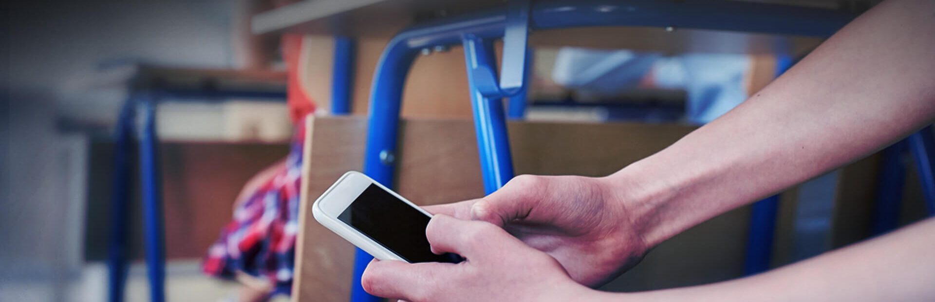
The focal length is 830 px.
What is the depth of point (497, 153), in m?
0.611
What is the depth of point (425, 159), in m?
0.707
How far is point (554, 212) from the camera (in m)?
0.544
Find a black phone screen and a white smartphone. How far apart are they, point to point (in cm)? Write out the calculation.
Black phone screen: pixel (393, 225), depth ≈ 52.8 cm
White smartphone: pixel (377, 220), depth ≈ 52.6 cm
Offset across the image ≈ 1.1 cm
Depth offset = 52.8 − 52.6 = 0.2 cm
Distance = √(offset across the image² + depth offset²) = √(1.1² + 0.2²) = 1.1 cm
